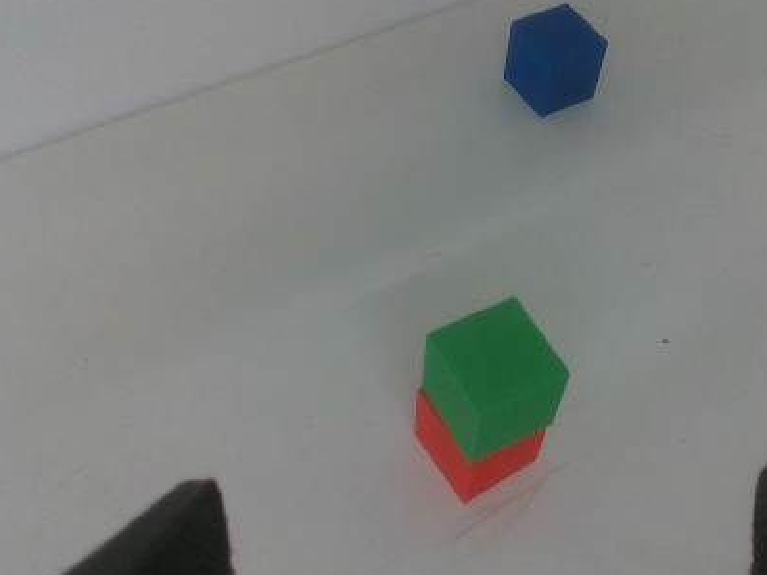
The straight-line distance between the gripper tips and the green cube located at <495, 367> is 27.2 centimeters.
